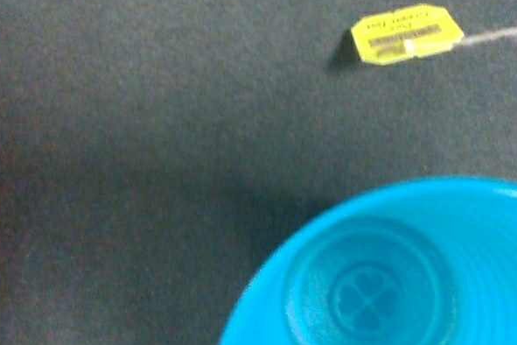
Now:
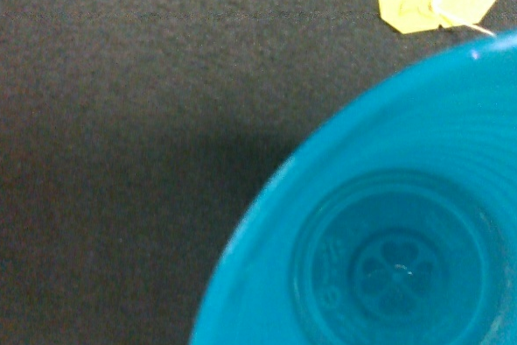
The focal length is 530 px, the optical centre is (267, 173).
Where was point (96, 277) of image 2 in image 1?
[128, 297]
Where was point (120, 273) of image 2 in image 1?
[147, 294]
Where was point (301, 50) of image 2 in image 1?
[294, 119]
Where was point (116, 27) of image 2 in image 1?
[147, 98]
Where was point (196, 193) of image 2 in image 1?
[209, 231]
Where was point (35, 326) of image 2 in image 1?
[79, 335]
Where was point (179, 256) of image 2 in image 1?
[195, 282]
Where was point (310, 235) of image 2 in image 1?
[299, 267]
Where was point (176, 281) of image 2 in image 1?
[192, 301]
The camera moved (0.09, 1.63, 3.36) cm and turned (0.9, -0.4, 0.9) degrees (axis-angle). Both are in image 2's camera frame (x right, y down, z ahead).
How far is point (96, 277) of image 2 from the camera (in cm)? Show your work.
In image 1: (128, 297)
Lens distortion: small
With the camera's turn undone = (128, 297) rotated by (-0.9, 0.4, -0.9) degrees = (133, 308)
Shift in x = 133 - 96 = 37 px
Pixels from centre = 133 - 267 = -134 px
Depth = (focal length × move right - pixels from centre × move ahead) / shift = (530 × 0.09 - (-134) × 3.36) / 37 = (47.7 - (-450.24)) / 37 = 497.94 / 37 = 13.5 cm
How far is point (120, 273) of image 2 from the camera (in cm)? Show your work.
In image 1: (147, 294)
Lens distortion: small
With the camera's turn undone = (147, 294) rotated by (-0.9, 0.4, -0.9) degrees = (152, 304)
Shift in x = 152 - 120 = 32 px
Pixels from centre = 152 - 267 = -115 px
Depth = (focal length × move right - pixels from centre × move ahead) / shift = (530 × 0.09 - (-115) × 3.36) / 32 = (47.7 - (-386.4)) / 32 = 434.1 / 32 = 13.6 cm
